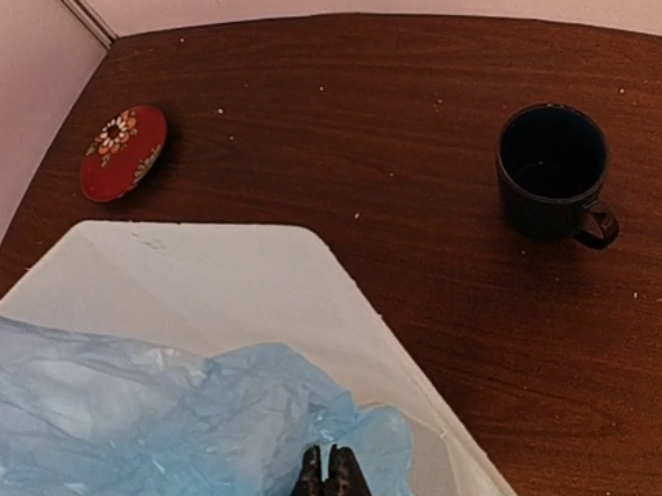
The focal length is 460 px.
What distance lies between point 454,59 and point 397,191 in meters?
0.180

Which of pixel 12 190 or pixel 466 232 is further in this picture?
pixel 12 190

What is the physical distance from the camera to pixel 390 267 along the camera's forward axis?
1.345 feet

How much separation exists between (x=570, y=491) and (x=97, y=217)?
613mm

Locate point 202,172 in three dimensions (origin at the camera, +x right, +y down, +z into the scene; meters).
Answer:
(-0.153, -0.089, 0.531)

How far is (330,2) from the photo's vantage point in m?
0.562

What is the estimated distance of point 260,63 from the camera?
578 mm

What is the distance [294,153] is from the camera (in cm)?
49.6

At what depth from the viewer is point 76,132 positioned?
0.671 meters

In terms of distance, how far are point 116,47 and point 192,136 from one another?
0.374m

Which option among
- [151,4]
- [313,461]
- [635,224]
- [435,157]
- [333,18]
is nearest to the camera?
[313,461]

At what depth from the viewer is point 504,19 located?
47.8 cm

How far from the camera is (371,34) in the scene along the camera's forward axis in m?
0.535

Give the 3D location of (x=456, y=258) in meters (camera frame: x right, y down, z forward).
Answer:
(0.109, 0.009, 0.393)

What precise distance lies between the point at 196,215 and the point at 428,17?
1.221 ft

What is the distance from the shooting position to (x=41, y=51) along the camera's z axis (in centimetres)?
67.0

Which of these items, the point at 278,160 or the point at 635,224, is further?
the point at 278,160
